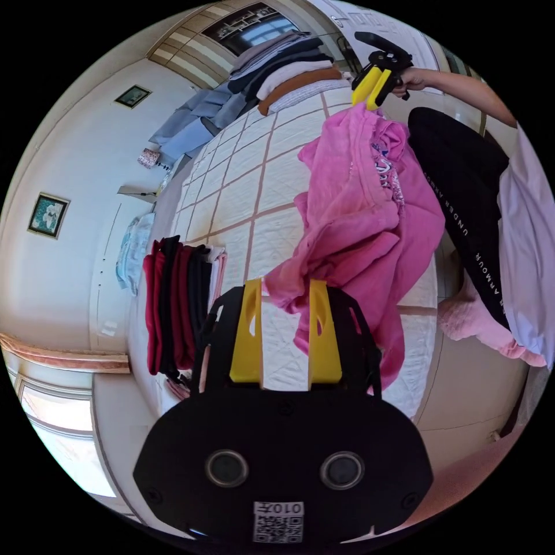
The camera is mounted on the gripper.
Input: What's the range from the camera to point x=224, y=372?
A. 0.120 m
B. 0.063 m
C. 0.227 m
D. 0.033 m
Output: B. 0.063 m
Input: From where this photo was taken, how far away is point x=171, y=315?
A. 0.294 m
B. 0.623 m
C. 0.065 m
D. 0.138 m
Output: A. 0.294 m
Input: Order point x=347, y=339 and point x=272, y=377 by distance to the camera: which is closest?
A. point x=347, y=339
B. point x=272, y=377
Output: A. point x=347, y=339
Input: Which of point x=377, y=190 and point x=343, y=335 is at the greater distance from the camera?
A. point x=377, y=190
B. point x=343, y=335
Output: A. point x=377, y=190
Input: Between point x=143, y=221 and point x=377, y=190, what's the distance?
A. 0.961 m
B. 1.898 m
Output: B. 1.898 m
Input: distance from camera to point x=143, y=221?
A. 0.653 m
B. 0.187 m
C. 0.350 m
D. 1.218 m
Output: D. 1.218 m
